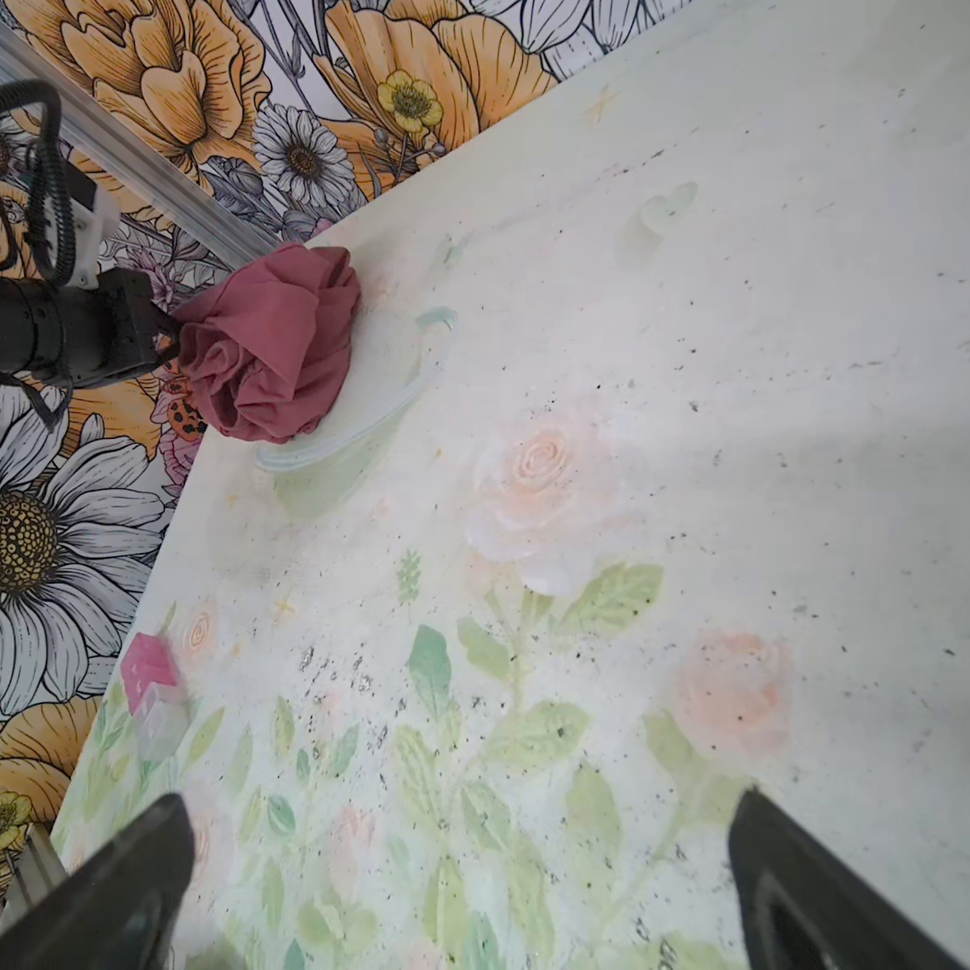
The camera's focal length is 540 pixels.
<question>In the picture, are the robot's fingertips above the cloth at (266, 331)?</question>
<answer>No.</answer>
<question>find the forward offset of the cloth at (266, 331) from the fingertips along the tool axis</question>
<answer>402 millimeters from the fingertips.</answer>
